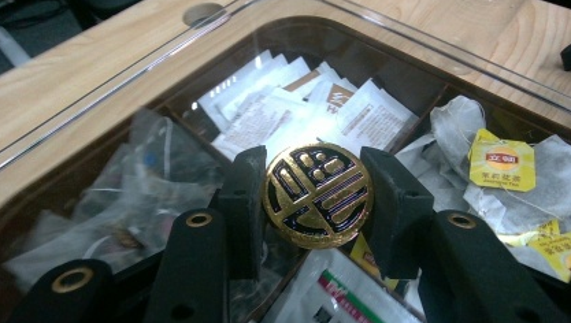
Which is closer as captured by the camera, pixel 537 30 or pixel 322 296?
pixel 322 296

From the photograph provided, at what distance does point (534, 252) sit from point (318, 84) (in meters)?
0.158

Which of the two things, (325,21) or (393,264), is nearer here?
(393,264)

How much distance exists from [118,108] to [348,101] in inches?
7.97

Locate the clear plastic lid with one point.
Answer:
(132, 80)

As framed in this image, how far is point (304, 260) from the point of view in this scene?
0.135m

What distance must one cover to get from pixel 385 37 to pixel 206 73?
0.196 m

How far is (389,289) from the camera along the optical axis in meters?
0.120

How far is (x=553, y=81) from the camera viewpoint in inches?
10.16

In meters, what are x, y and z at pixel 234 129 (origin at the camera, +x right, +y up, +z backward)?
(-0.034, 0.022, -0.202)

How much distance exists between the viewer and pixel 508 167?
154mm

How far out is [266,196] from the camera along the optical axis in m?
0.091

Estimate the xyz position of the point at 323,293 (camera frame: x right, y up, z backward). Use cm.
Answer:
(1.6, -5.6, -12.7)

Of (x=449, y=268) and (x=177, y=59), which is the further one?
(x=177, y=59)

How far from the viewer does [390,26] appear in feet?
1.014

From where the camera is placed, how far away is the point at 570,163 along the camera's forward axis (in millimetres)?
146

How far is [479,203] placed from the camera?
0.496 feet

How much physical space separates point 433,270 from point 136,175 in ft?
0.497
